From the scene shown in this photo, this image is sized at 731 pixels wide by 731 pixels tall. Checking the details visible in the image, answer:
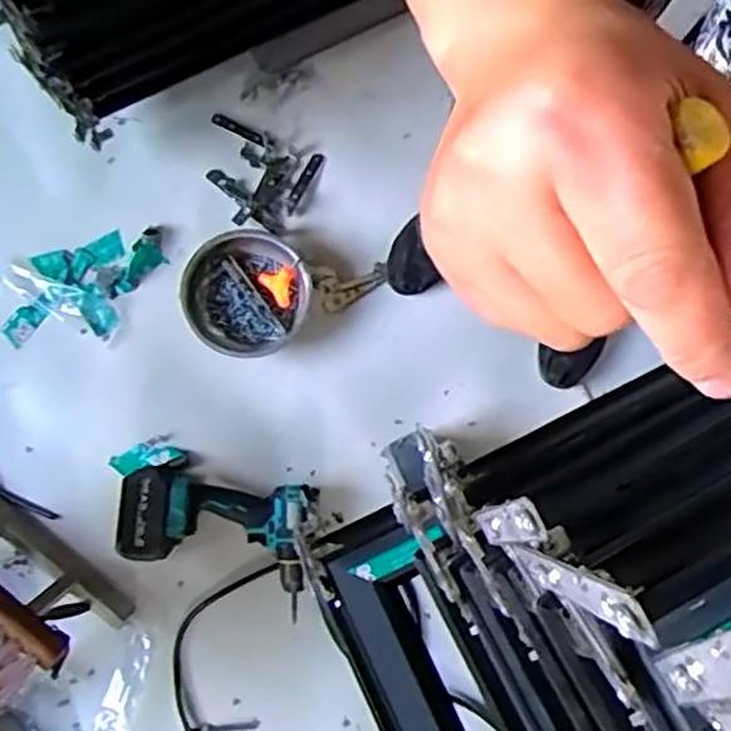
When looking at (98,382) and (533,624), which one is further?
(98,382)

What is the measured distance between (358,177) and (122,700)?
2.707 ft

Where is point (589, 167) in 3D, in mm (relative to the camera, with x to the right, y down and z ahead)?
(49, -43, 167)

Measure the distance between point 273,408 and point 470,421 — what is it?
0.955 feet

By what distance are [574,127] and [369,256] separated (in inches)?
39.54

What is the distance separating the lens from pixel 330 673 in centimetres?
104.4

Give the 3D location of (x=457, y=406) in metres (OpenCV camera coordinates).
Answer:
(0.137, 0.061, 1.125)

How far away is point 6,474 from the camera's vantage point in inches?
41.91

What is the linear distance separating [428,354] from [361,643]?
460 mm

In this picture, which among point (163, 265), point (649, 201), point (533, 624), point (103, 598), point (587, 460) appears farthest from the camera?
point (163, 265)

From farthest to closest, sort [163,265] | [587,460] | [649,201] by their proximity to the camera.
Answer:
1. [163,265]
2. [587,460]
3. [649,201]

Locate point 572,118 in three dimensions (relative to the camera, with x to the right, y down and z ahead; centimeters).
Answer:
(4.5, -5.4, 16.7)

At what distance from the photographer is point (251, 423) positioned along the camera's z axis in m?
1.104

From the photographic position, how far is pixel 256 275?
1135 mm

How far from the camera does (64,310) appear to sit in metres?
1.102

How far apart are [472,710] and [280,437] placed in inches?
17.87

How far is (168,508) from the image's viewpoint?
1.013 metres

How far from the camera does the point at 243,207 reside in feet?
3.783

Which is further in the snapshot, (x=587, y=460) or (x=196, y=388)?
(x=196, y=388)

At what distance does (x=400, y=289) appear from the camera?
1.123 meters

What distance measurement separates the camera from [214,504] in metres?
1.049

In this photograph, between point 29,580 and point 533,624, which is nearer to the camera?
point 533,624

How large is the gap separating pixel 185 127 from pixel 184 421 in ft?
1.468
